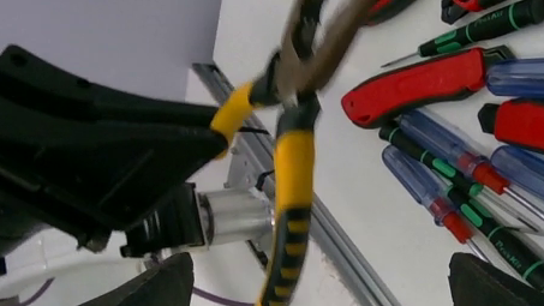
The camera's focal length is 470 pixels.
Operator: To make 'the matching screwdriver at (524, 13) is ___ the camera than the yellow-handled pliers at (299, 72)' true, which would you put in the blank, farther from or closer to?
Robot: farther from
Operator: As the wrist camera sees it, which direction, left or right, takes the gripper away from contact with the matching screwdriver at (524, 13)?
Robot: left
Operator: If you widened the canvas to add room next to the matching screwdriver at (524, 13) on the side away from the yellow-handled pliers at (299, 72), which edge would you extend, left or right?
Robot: right
